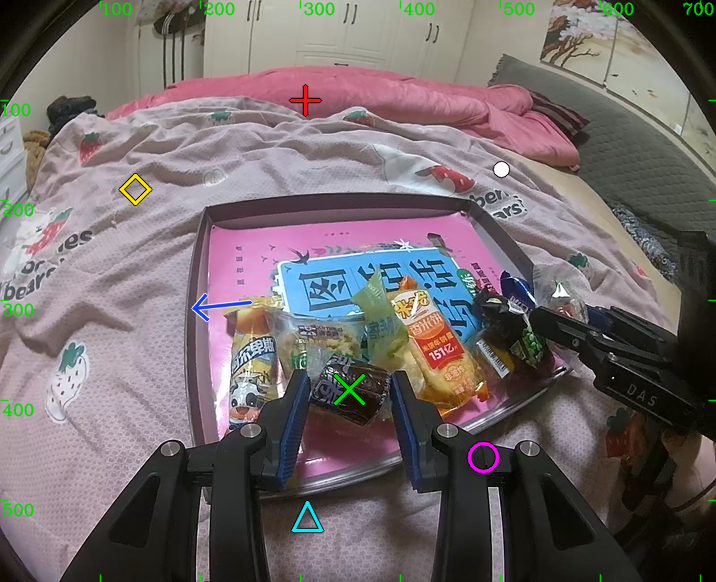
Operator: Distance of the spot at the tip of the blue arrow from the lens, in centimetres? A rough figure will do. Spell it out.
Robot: Sixteen centimetres.
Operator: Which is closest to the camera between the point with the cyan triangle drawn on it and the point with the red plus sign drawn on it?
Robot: The point with the cyan triangle drawn on it.
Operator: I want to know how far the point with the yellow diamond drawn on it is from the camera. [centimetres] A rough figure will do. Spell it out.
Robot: Twenty-three centimetres.
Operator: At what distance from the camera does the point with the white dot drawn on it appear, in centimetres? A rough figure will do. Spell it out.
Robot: Forty-four centimetres.
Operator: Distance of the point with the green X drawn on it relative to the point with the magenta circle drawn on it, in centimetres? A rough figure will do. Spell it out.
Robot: Six centimetres.
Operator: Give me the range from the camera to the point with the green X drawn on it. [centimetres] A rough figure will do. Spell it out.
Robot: Eleven centimetres.
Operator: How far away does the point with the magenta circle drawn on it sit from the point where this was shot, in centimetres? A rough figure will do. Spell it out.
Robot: Six centimetres.
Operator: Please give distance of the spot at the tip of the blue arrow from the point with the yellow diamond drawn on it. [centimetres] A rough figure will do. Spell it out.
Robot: Twenty-three centimetres.
